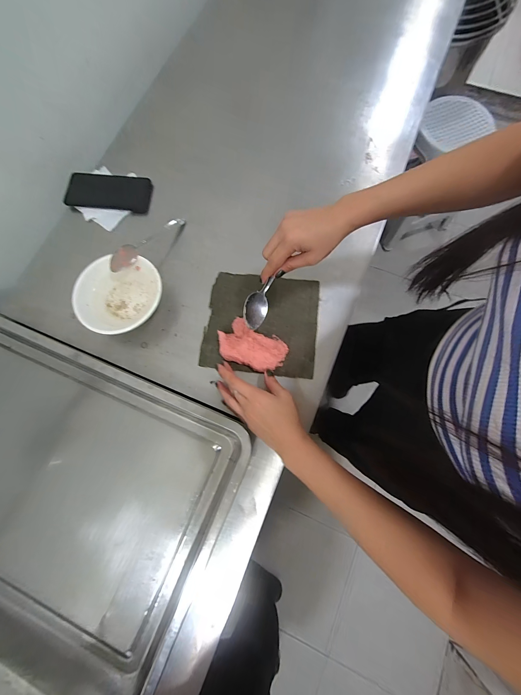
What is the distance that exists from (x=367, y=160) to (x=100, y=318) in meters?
0.606

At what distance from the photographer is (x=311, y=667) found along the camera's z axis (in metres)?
0.984

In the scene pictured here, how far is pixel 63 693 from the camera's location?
0.330m

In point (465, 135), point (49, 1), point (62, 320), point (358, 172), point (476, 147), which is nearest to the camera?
point (476, 147)

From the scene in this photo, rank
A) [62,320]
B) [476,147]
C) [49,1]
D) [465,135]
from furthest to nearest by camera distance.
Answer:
[465,135], [49,1], [62,320], [476,147]

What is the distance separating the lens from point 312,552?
1.171 metres

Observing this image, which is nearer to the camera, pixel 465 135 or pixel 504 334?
pixel 504 334

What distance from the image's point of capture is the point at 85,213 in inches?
21.48

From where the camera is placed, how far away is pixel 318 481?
0.329 meters

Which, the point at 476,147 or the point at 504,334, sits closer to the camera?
the point at 504,334

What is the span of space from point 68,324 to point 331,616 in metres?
1.383

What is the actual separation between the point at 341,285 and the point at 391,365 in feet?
0.895

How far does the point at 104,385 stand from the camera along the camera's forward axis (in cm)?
45.6

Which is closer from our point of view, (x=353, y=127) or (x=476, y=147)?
(x=476, y=147)

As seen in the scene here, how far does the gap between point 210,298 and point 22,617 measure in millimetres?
526

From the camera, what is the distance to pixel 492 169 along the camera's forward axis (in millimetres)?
300

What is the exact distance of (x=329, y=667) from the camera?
0.983 metres

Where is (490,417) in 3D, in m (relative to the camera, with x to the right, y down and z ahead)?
(0.138, 0.042, 0.163)

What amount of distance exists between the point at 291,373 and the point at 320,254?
195 millimetres

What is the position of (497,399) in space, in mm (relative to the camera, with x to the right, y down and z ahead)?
(141, 31, 162)

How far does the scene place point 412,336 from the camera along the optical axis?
1.904 ft

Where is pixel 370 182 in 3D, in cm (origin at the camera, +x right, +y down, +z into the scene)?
(22.5, -33.7, 55.6)

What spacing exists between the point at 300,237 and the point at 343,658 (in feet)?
4.767
